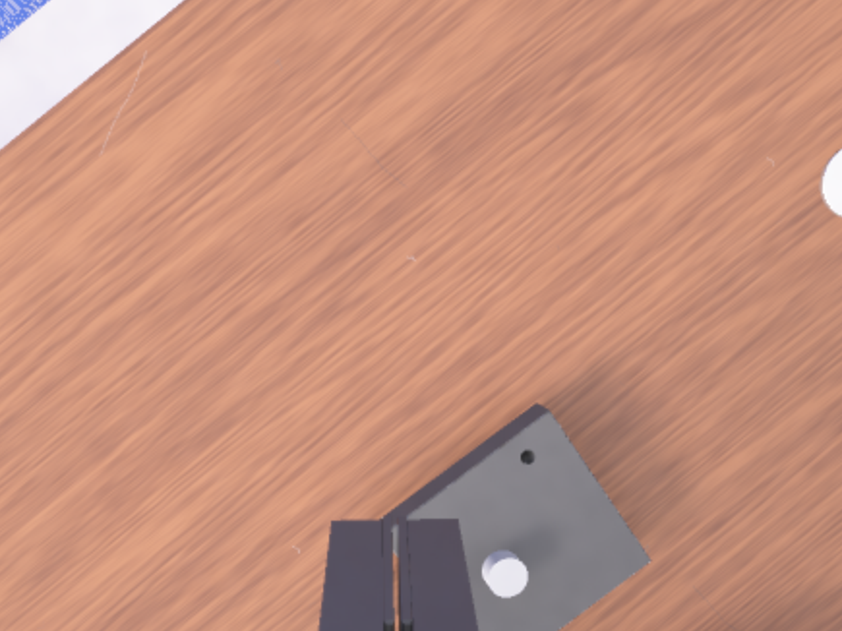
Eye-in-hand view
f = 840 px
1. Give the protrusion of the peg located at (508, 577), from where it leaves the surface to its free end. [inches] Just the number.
0.3
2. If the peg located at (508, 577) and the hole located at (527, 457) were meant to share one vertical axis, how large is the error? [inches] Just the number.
1.5
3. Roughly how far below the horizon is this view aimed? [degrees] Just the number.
78
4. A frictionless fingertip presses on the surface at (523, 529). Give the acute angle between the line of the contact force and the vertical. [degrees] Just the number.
0
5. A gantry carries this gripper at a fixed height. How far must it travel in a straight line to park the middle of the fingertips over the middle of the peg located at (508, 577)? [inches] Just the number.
2.9
